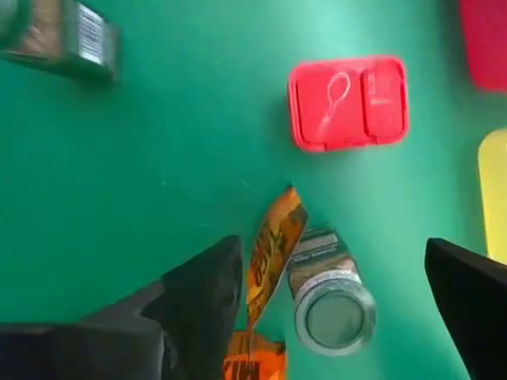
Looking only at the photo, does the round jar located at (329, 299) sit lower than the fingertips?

Yes.

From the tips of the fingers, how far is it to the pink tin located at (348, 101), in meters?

Close to 0.105 meters.

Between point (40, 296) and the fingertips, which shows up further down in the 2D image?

In the 2D image, point (40, 296) appears further down.

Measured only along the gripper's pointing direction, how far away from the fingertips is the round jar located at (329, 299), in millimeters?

Around 50 millimeters to go.

